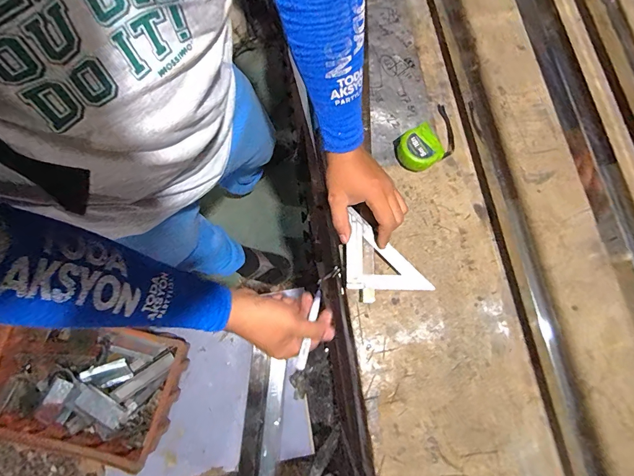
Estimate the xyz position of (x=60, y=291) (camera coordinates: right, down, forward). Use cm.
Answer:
(-21.6, 4.5, 30.3)

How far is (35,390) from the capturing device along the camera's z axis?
1134 millimetres

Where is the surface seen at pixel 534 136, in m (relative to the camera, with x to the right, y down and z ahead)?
(0.371, -0.174, 0.612)

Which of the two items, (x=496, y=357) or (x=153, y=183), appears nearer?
(x=153, y=183)

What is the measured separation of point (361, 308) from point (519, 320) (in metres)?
0.233

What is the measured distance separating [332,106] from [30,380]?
1.308 meters

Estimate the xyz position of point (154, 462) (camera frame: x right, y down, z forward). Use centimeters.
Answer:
(-48.9, 67.5, 107.8)

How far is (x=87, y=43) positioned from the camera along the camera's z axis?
9.20 inches

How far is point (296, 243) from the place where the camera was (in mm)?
1315

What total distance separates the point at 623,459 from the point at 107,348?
50.64 inches

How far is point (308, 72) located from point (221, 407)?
3.677 feet

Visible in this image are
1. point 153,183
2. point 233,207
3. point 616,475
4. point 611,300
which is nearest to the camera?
point 153,183

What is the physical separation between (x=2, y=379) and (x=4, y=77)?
4.239ft

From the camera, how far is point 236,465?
113.8 centimetres

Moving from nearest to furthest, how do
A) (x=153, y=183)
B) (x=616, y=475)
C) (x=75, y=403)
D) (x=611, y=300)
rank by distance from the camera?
(x=153, y=183) → (x=616, y=475) → (x=611, y=300) → (x=75, y=403)

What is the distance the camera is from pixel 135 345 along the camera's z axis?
117.2 cm

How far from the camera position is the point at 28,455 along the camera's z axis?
3.676 ft

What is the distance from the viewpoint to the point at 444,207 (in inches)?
22.49

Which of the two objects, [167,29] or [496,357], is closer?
[167,29]

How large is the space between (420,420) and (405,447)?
40 millimetres

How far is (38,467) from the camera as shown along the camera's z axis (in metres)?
1.112

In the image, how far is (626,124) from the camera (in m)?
0.610

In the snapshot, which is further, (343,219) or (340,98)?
(343,219)
